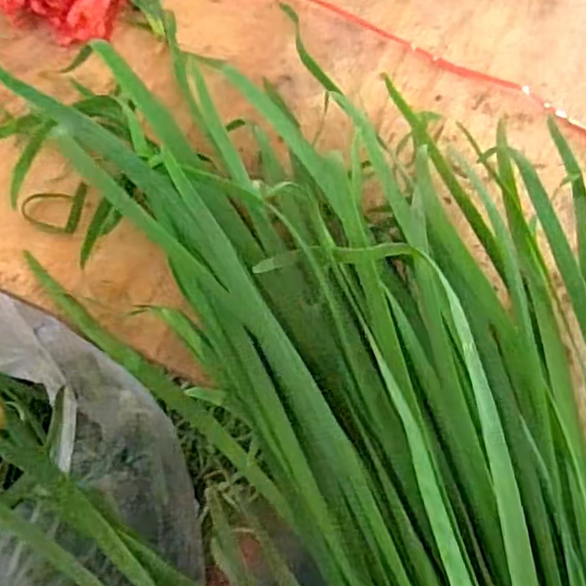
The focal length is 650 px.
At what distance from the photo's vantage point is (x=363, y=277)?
0.28 m

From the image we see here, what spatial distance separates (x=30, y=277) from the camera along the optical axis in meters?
0.33

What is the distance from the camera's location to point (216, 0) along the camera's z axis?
0.40 metres

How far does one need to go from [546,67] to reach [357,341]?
215 mm

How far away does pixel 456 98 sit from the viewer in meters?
0.36

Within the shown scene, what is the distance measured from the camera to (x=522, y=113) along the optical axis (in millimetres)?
358

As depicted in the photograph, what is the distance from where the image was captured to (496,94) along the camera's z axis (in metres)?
0.36

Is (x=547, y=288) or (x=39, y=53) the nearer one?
(x=547, y=288)

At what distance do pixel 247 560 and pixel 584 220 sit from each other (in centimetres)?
23.6

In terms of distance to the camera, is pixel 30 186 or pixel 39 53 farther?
pixel 39 53

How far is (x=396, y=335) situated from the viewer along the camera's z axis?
0.28m

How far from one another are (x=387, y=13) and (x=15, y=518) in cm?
35.3

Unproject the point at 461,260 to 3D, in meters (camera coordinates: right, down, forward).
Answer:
(0.075, -0.014, 0.283)

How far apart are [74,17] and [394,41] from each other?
0.583 ft

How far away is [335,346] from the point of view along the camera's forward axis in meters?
0.28

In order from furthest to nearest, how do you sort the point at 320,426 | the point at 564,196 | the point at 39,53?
the point at 39,53 > the point at 564,196 > the point at 320,426

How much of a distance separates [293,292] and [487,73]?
7.38 inches

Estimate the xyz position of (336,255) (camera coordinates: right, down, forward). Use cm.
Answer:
(2.0, -1.6, 28.2)

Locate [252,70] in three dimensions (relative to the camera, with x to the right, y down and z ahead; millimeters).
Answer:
(-21, -124, 375)

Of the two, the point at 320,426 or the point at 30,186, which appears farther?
the point at 30,186

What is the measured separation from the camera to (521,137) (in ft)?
1.15

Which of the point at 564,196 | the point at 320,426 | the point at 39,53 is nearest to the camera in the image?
the point at 320,426

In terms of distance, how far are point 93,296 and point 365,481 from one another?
156mm
